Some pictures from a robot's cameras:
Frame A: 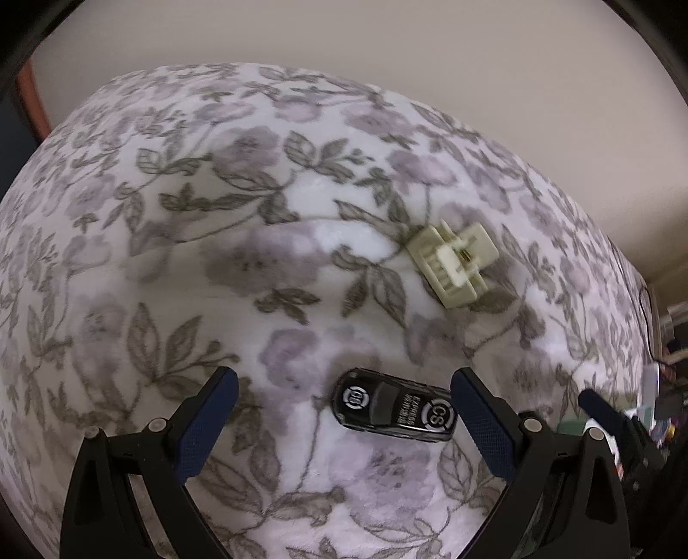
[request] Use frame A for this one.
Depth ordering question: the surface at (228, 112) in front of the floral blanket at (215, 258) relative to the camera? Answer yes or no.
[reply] No
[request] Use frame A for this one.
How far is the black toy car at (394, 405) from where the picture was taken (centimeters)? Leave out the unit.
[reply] 12.0
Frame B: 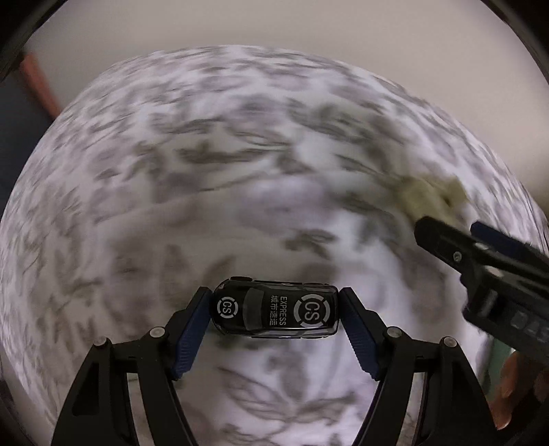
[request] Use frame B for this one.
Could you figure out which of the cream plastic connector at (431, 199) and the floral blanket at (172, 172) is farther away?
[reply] floral blanket
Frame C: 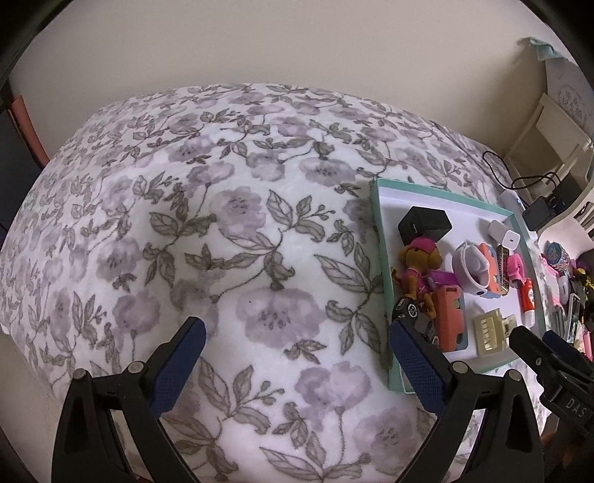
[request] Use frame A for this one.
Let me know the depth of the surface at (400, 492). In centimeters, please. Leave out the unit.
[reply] 12.4
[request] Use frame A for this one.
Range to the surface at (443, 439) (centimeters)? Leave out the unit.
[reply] 11.8
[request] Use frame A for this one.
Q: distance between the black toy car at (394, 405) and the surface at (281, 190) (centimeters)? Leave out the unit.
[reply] 16.0
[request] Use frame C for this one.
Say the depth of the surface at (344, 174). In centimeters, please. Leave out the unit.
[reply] 28.9
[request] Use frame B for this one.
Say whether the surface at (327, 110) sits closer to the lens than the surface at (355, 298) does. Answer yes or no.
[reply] No
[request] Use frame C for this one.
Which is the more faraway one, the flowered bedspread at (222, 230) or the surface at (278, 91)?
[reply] surface at (278, 91)
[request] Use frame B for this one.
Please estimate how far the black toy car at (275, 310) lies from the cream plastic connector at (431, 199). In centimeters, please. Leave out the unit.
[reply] 12.2
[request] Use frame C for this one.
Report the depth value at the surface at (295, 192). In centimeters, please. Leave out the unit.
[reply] 27.0
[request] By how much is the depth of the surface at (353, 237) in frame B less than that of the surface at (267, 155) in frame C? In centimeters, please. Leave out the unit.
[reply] 15.2
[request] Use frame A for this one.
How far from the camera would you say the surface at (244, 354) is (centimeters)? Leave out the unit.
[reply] 13.9
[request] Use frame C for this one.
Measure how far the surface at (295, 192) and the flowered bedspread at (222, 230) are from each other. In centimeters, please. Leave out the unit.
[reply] 9.9
